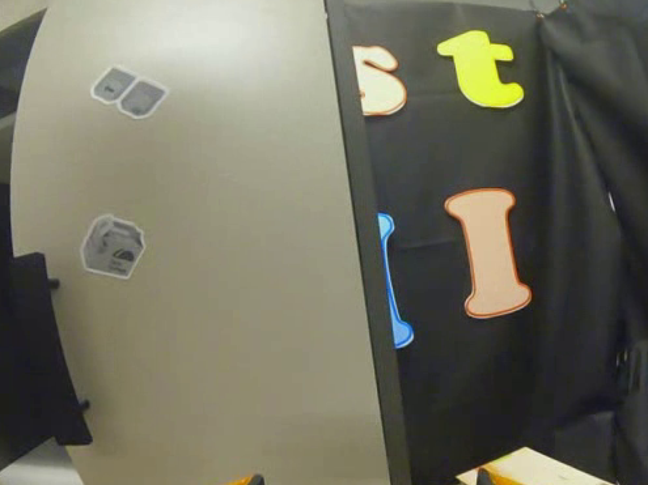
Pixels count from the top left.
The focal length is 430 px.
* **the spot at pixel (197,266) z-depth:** 25.3 centimetres
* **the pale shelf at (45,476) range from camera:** 34.2 centimetres
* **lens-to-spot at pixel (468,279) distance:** 79.1 centimetres
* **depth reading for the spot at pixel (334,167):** 27.0 centimetres
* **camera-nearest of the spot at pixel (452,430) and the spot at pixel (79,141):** The spot at pixel (79,141)
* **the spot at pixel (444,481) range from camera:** 72.6 centimetres
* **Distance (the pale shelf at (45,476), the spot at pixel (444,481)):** 77.5 centimetres
